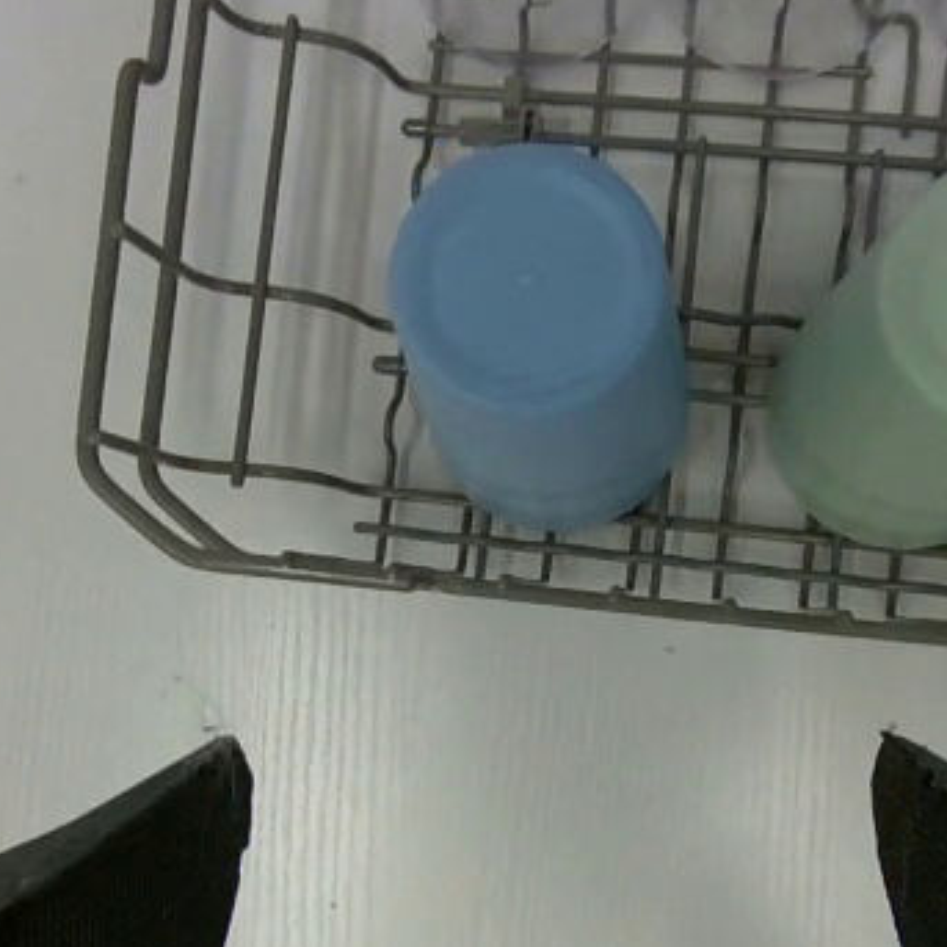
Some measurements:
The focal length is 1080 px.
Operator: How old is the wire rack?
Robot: Can't tell from the photo.
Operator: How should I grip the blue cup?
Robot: Grip it gently around its sides and lift it straight up clear of the rack's wires.
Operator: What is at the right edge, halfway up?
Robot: It is a pale green cup turned upside down.
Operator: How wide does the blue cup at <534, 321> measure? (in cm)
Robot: 6.1 centimetres
